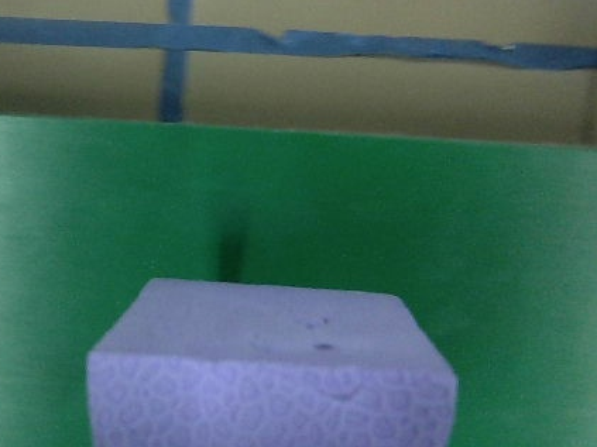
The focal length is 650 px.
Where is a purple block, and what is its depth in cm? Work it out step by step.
Position in the image: (271, 420)
Edge pixels: (92, 420), (452, 420)
Span in the image = 452 − 92 = 360 px
True span ≈ 6.0 cm
Depth = focal length × true span ÷ span in the image = 650 × 6.0 ÷ 360 = 10.8 cm
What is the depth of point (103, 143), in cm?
20.1
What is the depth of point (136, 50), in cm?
27.8
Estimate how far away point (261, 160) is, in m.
0.201
